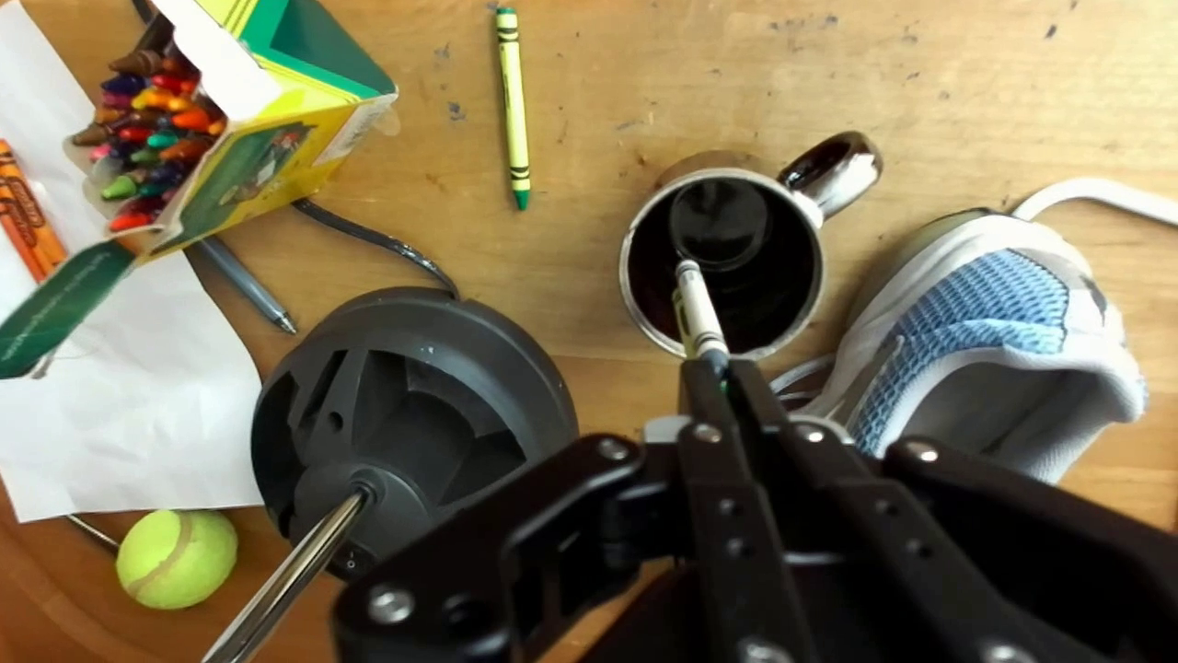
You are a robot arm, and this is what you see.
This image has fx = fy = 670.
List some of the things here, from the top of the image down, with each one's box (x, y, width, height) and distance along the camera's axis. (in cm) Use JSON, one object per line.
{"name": "yellow green crayon box", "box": [0, 0, 398, 378], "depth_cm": 24.2}
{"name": "white paper sheet", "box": [0, 2, 261, 520], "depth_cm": 41.3}
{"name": "green crayon", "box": [496, 7, 35, 203], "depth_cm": 30.4}
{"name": "orange crayon", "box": [171, 106, 43, 27], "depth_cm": 22.3}
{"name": "metallic mug", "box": [619, 132, 264, 228], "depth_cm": 28.1}
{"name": "orange crayon", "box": [0, 140, 66, 143], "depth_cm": 37.1}
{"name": "blue white sneaker", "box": [799, 209, 348, 274], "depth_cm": 22.8}
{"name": "gray pen", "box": [195, 236, 102, 98], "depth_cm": 36.5}
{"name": "yellow tennis ball", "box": [116, 510, 121, 100], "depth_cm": 39.8}

